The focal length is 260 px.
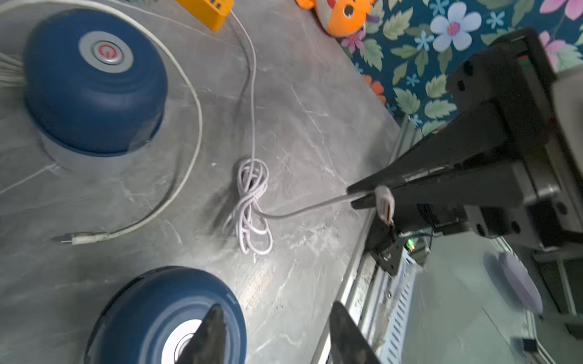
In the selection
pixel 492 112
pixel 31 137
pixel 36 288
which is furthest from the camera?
pixel 31 137

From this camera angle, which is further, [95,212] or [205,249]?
[205,249]

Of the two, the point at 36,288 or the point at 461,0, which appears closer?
the point at 36,288

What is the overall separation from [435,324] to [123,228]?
19.49 inches

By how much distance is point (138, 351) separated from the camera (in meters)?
0.129

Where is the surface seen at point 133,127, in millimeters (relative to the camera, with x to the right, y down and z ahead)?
(-111, -36, 179)

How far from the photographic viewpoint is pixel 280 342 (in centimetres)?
29.8

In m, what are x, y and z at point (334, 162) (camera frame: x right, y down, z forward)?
(0.071, -0.032, 0.452)

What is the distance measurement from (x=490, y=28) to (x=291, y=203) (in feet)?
1.760

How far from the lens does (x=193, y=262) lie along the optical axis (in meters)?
0.267

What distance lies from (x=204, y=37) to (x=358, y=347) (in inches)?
15.84

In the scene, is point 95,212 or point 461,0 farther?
point 461,0

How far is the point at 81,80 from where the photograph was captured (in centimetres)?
15.1

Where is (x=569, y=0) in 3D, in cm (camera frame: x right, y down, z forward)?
(48.4, -29.8, 46.4)

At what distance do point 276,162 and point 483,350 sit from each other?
1.727 feet

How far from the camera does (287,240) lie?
34.5 centimetres

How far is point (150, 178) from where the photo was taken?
0.265 m

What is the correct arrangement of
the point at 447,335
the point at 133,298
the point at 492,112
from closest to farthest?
1. the point at 492,112
2. the point at 133,298
3. the point at 447,335

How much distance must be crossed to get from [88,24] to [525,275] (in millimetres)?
931

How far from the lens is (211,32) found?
37.7 cm

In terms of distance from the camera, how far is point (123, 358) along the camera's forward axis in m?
0.126

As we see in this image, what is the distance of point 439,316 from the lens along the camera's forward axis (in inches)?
19.08

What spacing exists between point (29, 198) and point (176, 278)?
155 mm
